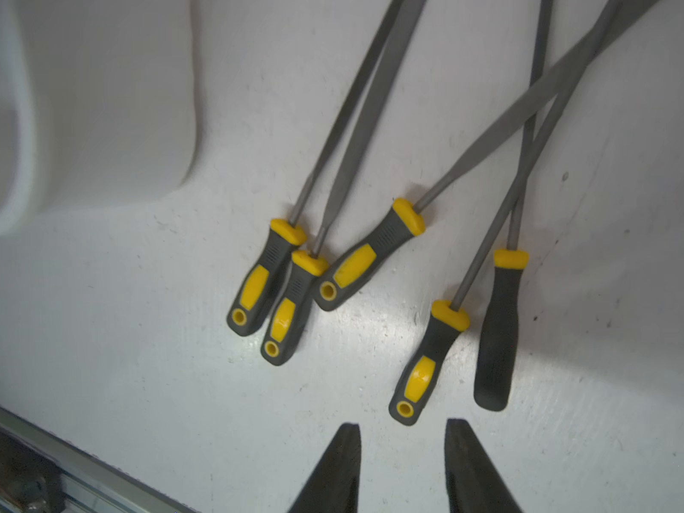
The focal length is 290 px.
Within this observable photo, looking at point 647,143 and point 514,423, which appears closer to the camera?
point 647,143

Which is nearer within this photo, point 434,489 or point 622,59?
point 622,59

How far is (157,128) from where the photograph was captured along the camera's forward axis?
126 millimetres

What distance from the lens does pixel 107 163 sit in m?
0.115

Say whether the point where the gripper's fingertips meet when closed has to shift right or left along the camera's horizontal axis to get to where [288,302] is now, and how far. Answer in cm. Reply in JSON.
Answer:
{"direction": "left", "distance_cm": 4.0}

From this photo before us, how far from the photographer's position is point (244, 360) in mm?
170

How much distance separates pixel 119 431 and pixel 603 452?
0.305m

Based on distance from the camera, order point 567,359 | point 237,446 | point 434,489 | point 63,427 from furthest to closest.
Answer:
point 63,427, point 237,446, point 434,489, point 567,359

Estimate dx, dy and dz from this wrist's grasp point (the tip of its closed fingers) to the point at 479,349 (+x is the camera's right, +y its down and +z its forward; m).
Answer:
(0.040, -0.018, 0.019)

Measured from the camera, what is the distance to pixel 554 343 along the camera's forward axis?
10.6 centimetres

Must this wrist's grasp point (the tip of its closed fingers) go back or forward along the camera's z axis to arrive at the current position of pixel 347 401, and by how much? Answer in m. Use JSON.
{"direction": "forward", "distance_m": 0.057}

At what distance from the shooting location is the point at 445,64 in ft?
0.341

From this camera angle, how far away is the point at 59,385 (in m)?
0.249

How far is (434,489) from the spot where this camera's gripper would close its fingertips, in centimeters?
8.1

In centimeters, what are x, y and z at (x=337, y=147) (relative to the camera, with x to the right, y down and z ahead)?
(-0.1, -4.4, 12.6)

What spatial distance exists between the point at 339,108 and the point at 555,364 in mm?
133

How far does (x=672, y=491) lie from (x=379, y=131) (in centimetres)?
18.1

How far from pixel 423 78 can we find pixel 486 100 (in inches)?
0.97

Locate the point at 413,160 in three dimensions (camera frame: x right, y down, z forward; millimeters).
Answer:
(30, -36, 115)

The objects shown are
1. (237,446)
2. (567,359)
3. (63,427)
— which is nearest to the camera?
(567,359)

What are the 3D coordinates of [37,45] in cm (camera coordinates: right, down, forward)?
(-8.1, -5.3, 8.9)

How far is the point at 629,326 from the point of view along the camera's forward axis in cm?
9.4

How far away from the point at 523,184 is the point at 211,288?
0.527 feet

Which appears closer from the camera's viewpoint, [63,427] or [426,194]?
[426,194]

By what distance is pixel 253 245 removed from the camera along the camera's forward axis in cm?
15.2

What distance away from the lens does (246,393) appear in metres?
0.175

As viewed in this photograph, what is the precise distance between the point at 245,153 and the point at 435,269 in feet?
0.335
